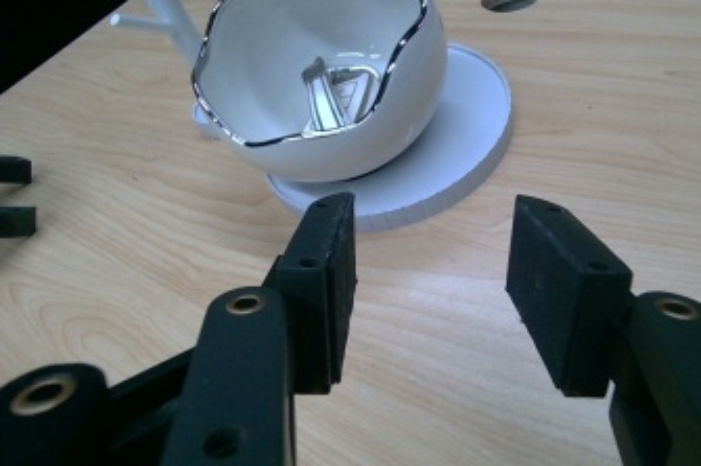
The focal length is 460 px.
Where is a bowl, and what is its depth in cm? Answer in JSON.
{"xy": [321, 63], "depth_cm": 28.9}
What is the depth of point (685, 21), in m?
0.302
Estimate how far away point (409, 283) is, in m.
0.232
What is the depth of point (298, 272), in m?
0.075
